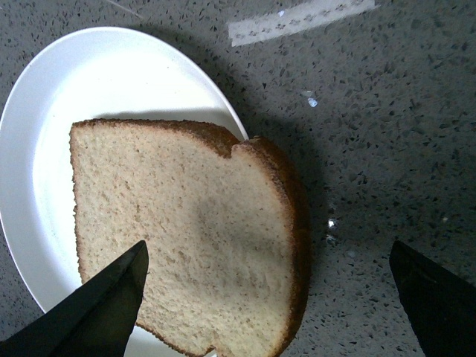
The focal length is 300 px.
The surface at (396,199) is 0.00 m above the work surface.
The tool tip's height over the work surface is 0.04 m.
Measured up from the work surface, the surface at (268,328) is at 0.03 m.
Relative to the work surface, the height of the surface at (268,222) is 0.03 m.
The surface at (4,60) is 0.00 m above the work surface.
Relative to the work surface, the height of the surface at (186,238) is 0.03 m.
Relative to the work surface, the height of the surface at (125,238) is 0.02 m.
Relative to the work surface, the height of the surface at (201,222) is 0.03 m.
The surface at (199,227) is 0.03 m above the work surface.
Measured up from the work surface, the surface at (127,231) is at 0.02 m.
